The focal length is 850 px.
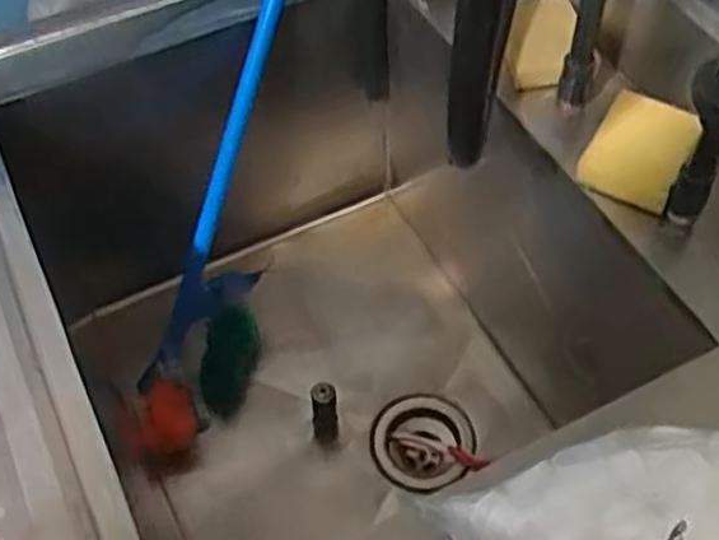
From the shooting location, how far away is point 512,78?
0.77 meters

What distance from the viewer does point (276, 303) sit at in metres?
1.15

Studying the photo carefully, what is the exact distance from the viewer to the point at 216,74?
90.1 cm

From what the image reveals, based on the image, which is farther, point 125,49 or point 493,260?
point 493,260

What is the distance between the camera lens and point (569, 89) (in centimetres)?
75.8

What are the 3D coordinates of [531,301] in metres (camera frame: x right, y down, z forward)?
(0.224, 0.041, 1.100)

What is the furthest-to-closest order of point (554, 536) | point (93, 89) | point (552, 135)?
point (93, 89) → point (552, 135) → point (554, 536)

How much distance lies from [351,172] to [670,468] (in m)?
0.72

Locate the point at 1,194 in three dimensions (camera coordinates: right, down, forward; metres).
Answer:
(-0.308, -0.065, 0.729)

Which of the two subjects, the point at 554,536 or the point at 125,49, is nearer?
the point at 554,536

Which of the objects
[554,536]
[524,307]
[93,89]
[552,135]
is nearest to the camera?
[554,536]

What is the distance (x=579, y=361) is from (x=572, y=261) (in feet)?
0.41

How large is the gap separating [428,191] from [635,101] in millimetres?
457

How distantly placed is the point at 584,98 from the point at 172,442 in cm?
58.3

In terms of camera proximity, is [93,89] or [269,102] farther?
[269,102]

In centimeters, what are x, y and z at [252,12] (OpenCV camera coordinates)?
(-11.3, -27.2, 89.2)

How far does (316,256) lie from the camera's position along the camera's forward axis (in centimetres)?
114.2

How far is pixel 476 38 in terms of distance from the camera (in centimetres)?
44.8

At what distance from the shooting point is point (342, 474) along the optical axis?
3.279ft

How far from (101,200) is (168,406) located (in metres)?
0.26

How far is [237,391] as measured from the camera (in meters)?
1.01

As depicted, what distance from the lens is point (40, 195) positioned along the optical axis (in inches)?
38.62

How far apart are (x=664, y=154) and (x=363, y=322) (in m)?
0.54
